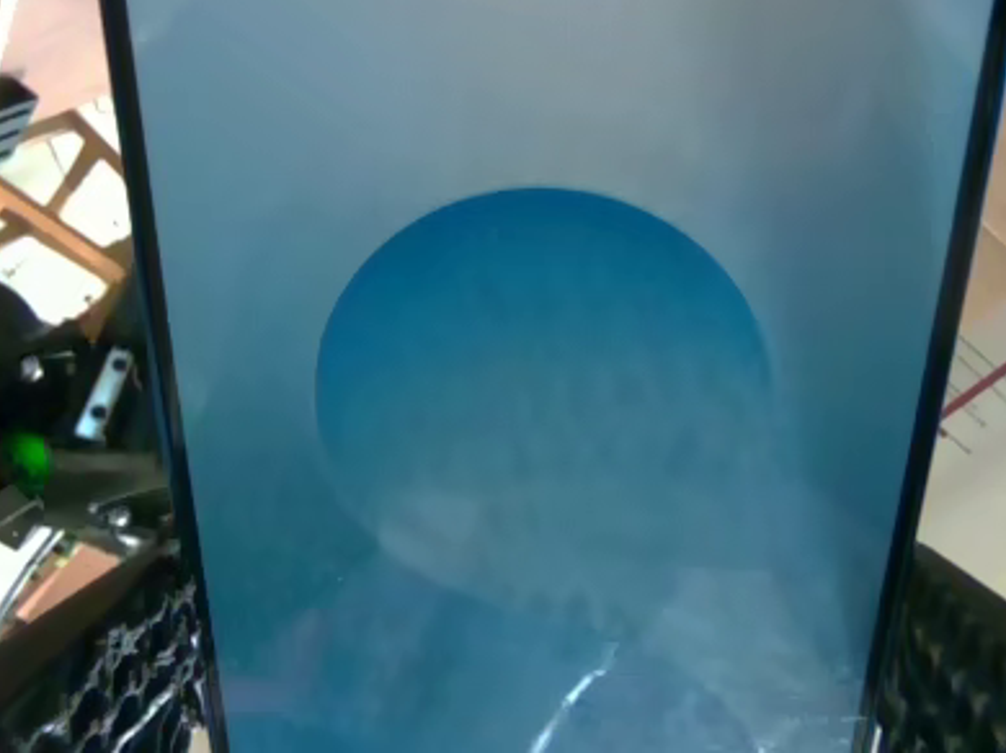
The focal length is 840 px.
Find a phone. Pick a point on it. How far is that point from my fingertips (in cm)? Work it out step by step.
Where the fingertips would meet: pixel (536, 587), depth ~ 9.5 cm
Phone: pixel (558, 86), depth ~ 7.1 cm
Ahead = object depth - fingertip depth = 7.1 - 9.5 = -2.4 cm
Right of the fingertips ~ 0.2 cm
Down from the fingertips ~ -5.1 cm
Total distance = sqrt(ahead**2 + right**2 + down**2) = sqrt((-2.4)**2 + 0.2**2 + (-5.1)**2) = 5.6 cm
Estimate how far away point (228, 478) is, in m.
0.084
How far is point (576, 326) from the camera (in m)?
0.078
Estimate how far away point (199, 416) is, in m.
0.082
